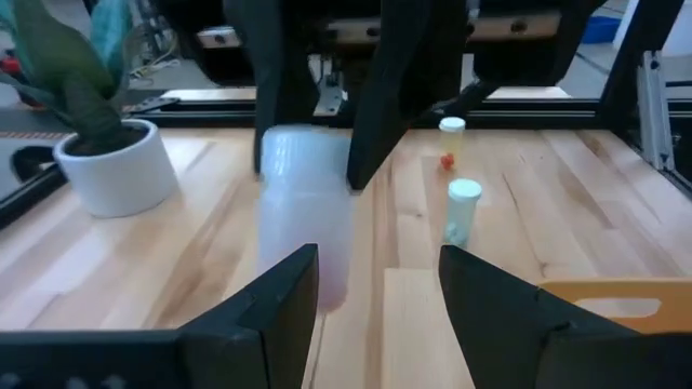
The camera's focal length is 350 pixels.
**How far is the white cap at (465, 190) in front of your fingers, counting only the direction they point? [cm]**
Around 17.6 centimeters to go.

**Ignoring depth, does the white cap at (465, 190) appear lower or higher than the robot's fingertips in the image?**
The white cap at (465, 190) is higher in the image.

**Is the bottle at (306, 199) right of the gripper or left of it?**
Hmm, left.

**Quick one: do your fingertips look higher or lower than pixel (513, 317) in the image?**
In the image, the fingertips appear higher than pixel (513, 317).

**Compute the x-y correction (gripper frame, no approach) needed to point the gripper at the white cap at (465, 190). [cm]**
You'd move 8.5 centimeters to the right and 3.7 centimeters down.

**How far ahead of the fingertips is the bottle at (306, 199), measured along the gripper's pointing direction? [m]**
Close to 0.009 meters.

